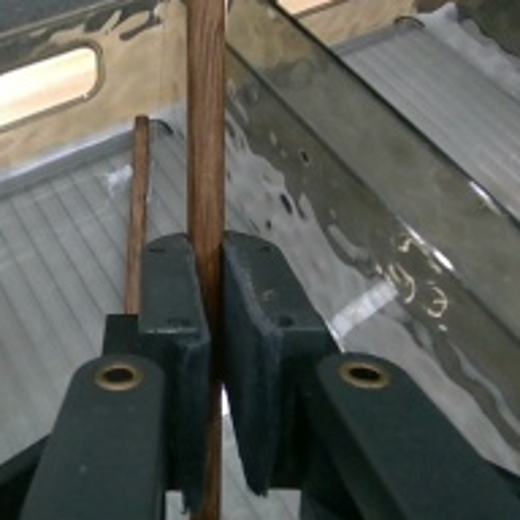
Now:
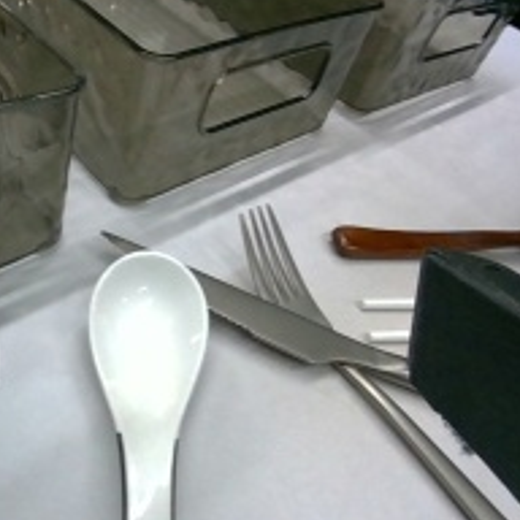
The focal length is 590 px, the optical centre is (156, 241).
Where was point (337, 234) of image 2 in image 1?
out of view
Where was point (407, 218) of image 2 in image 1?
out of view
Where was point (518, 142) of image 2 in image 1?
out of view
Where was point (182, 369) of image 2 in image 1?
out of view
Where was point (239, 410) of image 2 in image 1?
out of view
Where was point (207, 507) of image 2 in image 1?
out of view
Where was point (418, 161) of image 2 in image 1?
out of view
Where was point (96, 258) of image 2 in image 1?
out of view
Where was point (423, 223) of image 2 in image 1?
out of view
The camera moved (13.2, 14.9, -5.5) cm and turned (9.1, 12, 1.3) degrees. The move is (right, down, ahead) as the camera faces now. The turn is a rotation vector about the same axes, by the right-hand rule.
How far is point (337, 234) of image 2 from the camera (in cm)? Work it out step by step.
Match in image 1: out of view, so can't triangulate
Depth ~ 26.9 cm
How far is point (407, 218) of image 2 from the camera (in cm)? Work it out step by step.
Match in image 1: out of view, so can't triangulate
Depth ~ 30.0 cm
